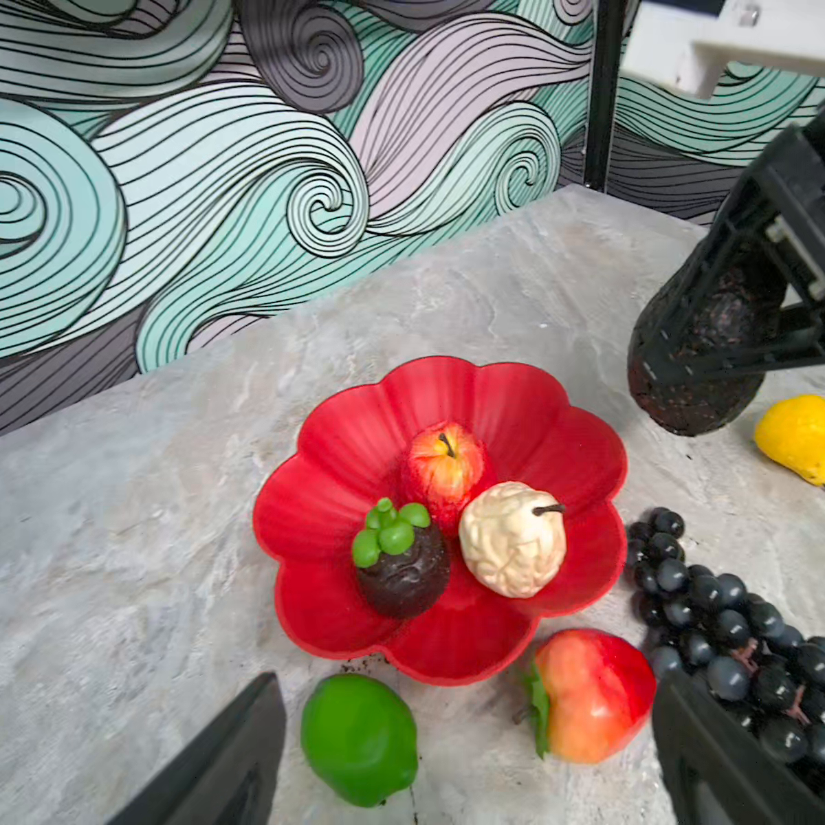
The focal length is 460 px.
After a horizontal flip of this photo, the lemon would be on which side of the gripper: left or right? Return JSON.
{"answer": "left"}
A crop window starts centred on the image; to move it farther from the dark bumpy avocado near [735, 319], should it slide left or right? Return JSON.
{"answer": "left"}
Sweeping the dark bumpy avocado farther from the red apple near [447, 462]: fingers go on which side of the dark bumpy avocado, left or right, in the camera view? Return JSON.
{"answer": "left"}
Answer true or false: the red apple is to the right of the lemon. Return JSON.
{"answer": "false"}
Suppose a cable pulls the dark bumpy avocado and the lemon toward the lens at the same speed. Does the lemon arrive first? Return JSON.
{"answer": "no"}
